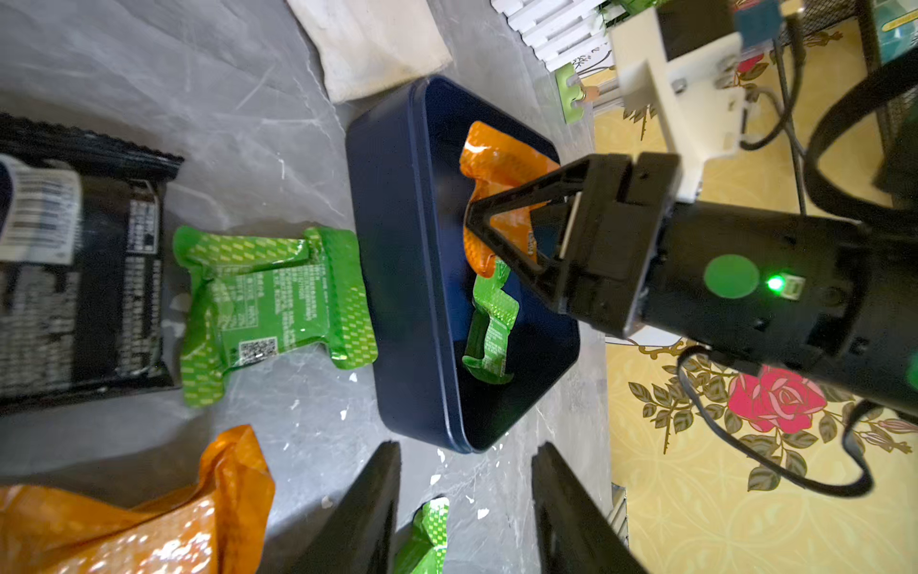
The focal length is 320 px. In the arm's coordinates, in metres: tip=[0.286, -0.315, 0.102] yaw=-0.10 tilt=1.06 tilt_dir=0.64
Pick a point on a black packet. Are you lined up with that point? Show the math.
Black packet: pixel (81, 182)
Spot straight below the gripper: (300, 413)
Offset right in the picture ≈ -0.079 m
Offset up in the picture ≈ 0.075 m
Picture right, in the arm's axes = (cos(yaw), sin(yaw)) = (cos(-0.10), sin(-0.10)) = (0.995, -0.100)
Picture up, in the arm's axes = (-sin(yaw), cos(yaw)) = (0.100, 0.995)
Move = offset right · picture right + offset up · picture up = -0.079 · (0.995, -0.100) + 0.075 · (0.100, 0.995) = (-0.071, 0.083) m
Goal = tip + move = (0.286, -0.315) + (-0.071, 0.083) = (0.215, -0.232) m
Length of the move = √((-0.071)² + 0.083²) = 0.109 m
Lined up (within 0.02 m)? 0.109 ≥ 0.02, so no
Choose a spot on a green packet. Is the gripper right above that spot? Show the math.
Green packet: pixel (278, 293)
Spot straight below the gripper: (300, 413)
Offset right in the picture ≈ -0.021 m
Offset up in the picture ≈ 0.050 m
Picture right, in the arm's axes = (cos(yaw), sin(yaw)) = (cos(-0.10), sin(-0.10)) = (0.995, -0.100)
Picture up, in the arm's axes = (-sin(yaw), cos(yaw)) = (0.100, 0.995)
Move = offset right · picture right + offset up · picture up = -0.021 · (0.995, -0.100) + 0.050 · (0.100, 0.995) = (-0.016, 0.052) m
Goal = tip + move = (0.286, -0.315) + (-0.016, 0.052) = (0.270, -0.263) m
Length of the move = √((-0.016)² + 0.052²) = 0.054 m
Lined up (within 0.02 m)? 0.054 ≥ 0.02, so no
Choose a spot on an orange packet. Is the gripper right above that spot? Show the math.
Orange packet: pixel (498, 160)
Spot straight below the gripper: (300, 413)
Offset right in the picture ≈ 0.077 m
Offset up in the picture ≈ 0.131 m
Picture right, in the arm's axes = (cos(yaw), sin(yaw)) = (cos(-0.10), sin(-0.10)) = (0.995, -0.100)
Picture up, in the arm's axes = (-sin(yaw), cos(yaw)) = (0.100, 0.995)
Move = offset right · picture right + offset up · picture up = 0.077 · (0.995, -0.100) + 0.131 · (0.100, 0.995) = (0.090, 0.123) m
Goal = tip + move = (0.286, -0.315) + (0.090, 0.123) = (0.376, -0.192) m
Length of the move = √(0.090² + 0.123²) = 0.152 m
Lined up (within 0.02 m)? 0.152 ≥ 0.02, so no
